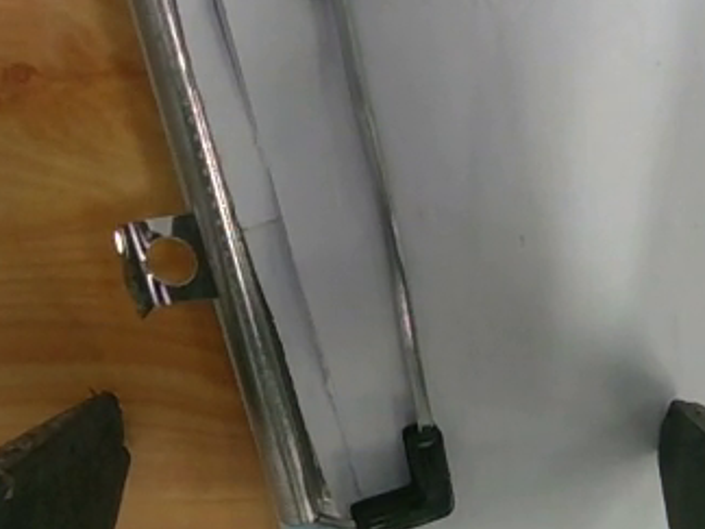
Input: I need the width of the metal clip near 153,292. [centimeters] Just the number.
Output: 1.2
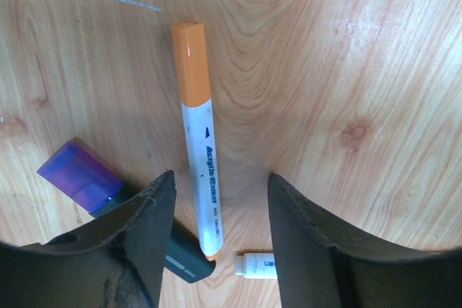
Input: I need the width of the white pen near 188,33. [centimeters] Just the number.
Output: 1.2
